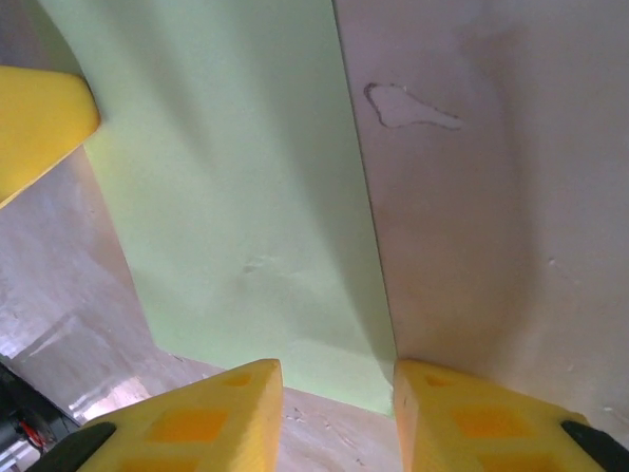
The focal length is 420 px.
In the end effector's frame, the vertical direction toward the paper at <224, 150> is up.
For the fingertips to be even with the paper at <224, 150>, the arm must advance 0.023 m.
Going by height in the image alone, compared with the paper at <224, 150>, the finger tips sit lower.
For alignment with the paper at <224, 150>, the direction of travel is left.
